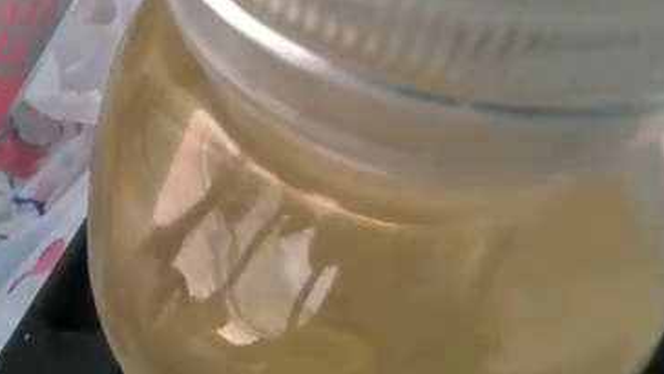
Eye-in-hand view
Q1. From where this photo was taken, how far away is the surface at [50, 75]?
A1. Depth: 32.0 cm.

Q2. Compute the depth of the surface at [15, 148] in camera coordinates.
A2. That's 32.8 cm.

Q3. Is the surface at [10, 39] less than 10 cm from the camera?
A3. no

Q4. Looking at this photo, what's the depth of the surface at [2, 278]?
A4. Approximately 25.7 cm.

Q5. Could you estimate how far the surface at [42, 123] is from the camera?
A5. Looks like 33.8 cm.

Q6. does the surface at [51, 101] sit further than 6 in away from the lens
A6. yes

